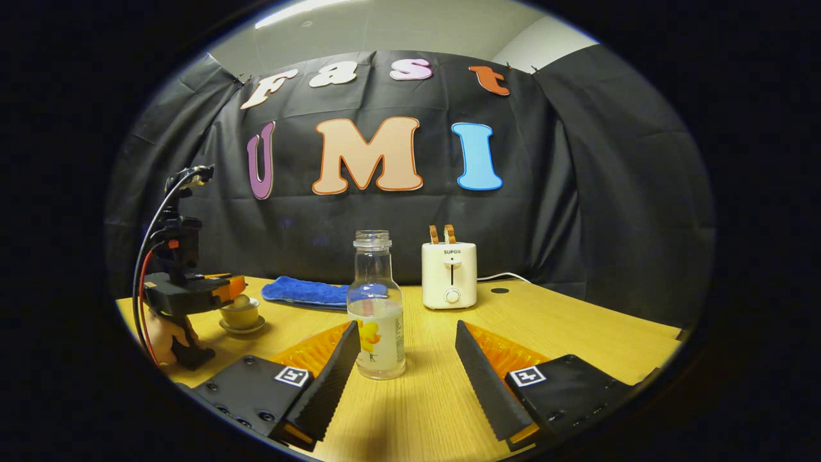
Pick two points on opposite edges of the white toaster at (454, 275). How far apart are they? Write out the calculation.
Real span: about 12.9 cm
Edges: (422, 275), (476, 275)
Apparent span = 476 - 422 = 54 px
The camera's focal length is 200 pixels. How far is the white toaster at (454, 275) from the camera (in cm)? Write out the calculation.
Distance = focal length * real span / apparent span = 200 * 12.9 / 54 = 47.8 cm
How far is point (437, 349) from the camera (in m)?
0.28
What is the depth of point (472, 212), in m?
0.69
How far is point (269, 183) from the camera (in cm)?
63.3
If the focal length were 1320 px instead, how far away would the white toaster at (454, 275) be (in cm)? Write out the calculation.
Distance = focal length * real span / apparent span = 1320 * 12.9 / 54 = 315.3 cm
